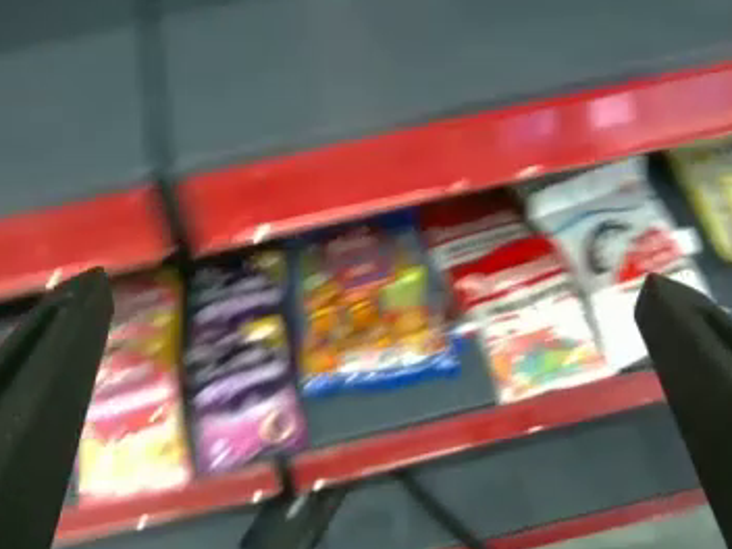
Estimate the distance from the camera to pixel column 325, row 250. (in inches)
Approximately 31.2 inches.
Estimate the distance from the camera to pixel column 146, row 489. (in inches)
Approximately 26.8 inches.
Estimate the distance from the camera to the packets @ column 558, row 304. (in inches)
Approximately 29.1 inches.
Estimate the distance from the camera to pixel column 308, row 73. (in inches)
Approximately 15.6 inches.
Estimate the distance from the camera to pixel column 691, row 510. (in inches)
Approximately 44.3 inches.
